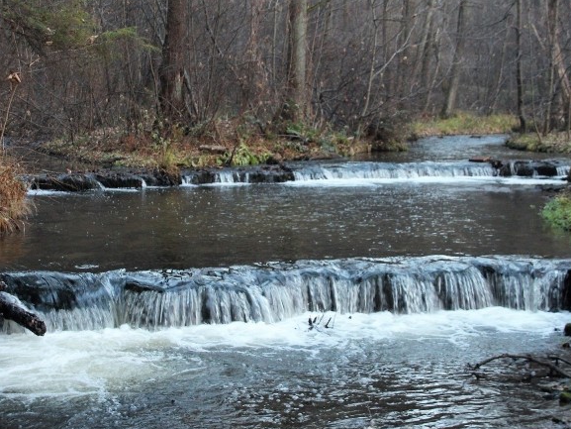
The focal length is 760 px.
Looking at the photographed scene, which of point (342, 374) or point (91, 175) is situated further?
point (91, 175)

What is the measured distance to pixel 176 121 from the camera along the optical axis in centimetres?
2076

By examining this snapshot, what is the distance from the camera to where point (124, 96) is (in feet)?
69.6

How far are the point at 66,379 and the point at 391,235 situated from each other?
6.46 m

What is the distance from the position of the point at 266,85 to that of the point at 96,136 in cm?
526

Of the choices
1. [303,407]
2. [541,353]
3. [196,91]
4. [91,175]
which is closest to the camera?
[303,407]

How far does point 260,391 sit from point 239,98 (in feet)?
54.9

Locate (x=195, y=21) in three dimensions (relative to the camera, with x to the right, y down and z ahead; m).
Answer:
(-2.58, -5.53, 21.68)

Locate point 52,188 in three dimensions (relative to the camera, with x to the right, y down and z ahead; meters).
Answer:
(-5.21, -0.58, 16.93)

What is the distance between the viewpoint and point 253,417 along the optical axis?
6.37 m

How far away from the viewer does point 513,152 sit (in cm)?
2563

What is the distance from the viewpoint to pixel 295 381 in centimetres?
719

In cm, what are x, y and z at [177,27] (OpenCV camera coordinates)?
(-293, -509, 2057)

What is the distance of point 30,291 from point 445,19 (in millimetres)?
35436

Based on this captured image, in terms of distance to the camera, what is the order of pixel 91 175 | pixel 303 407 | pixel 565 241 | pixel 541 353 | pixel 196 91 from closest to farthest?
pixel 303 407, pixel 541 353, pixel 565 241, pixel 91 175, pixel 196 91

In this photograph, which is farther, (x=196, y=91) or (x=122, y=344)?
(x=196, y=91)

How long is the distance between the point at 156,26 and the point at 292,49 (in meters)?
4.19

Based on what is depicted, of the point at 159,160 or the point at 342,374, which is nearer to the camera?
the point at 342,374

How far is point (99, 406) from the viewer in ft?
21.5

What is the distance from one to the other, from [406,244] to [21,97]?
9.66m

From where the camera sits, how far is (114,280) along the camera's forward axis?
9248 millimetres

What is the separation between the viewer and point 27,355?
25.8 feet

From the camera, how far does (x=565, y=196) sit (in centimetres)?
1573
